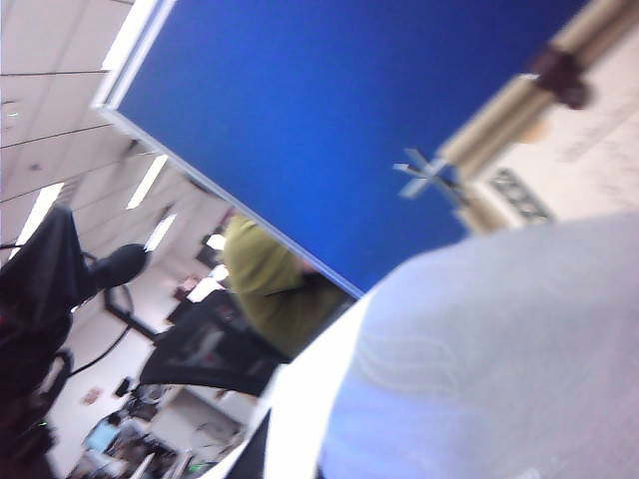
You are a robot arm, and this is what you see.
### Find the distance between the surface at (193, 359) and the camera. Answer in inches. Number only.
43.1

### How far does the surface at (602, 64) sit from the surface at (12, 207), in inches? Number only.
171.3

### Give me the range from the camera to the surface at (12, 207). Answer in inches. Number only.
144.5

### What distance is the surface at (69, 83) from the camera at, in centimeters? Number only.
323.0

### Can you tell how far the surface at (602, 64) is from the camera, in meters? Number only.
0.227

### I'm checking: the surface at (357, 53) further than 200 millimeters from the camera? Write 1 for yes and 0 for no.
1

